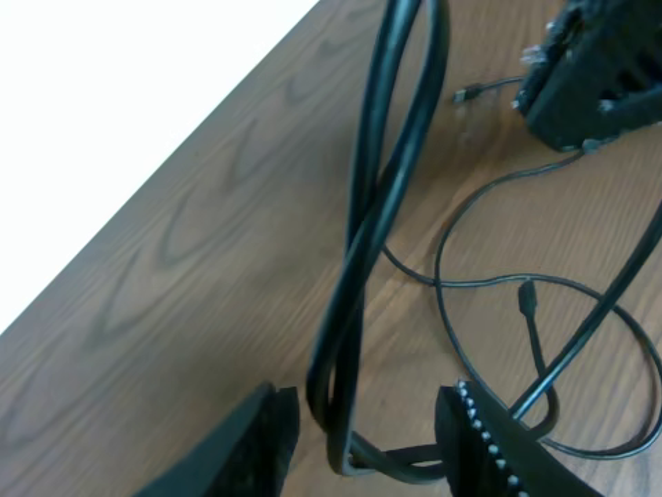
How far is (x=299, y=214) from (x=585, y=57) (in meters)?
0.374

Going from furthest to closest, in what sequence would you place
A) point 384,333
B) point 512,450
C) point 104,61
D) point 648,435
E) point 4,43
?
point 104,61 > point 4,43 > point 384,333 > point 648,435 > point 512,450

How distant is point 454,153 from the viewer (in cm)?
44.5

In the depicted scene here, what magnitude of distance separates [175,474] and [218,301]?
372mm

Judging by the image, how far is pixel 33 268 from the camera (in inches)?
18.67

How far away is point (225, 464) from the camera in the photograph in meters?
0.062

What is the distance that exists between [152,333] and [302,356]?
0.487ft

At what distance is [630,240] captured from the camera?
352 mm

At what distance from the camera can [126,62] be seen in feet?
1.547

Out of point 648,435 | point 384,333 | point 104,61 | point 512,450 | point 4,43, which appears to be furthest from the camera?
point 104,61

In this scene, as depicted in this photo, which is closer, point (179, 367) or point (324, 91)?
point (179, 367)

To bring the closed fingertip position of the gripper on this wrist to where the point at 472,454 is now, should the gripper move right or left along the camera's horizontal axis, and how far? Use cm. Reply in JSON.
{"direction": "right", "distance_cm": 1.7}

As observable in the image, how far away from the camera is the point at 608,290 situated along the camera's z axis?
0.334 m

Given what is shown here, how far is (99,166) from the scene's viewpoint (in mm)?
491

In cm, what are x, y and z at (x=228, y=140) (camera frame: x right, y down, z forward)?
(-12.0, -12.7, 53.9)

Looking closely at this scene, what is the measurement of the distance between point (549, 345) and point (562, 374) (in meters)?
0.023

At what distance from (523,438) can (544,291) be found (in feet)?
1.040

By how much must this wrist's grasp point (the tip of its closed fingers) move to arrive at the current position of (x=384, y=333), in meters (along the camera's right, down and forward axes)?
(0.037, 0.036, 0.271)

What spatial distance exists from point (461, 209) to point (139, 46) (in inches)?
14.47

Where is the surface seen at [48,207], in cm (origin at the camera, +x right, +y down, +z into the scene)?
(-27.8, -4.0, 46.4)

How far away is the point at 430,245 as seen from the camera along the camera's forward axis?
398mm

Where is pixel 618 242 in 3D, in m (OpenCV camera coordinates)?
(0.241, -0.005, 0.355)

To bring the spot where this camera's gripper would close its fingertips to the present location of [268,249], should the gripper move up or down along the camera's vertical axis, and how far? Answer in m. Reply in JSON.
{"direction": "up", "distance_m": 0.033}

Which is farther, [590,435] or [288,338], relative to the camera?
[288,338]

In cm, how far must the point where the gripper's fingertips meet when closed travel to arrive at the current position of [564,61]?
8.6

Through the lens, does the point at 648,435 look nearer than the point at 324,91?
Yes

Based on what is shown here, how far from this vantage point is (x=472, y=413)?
76 mm
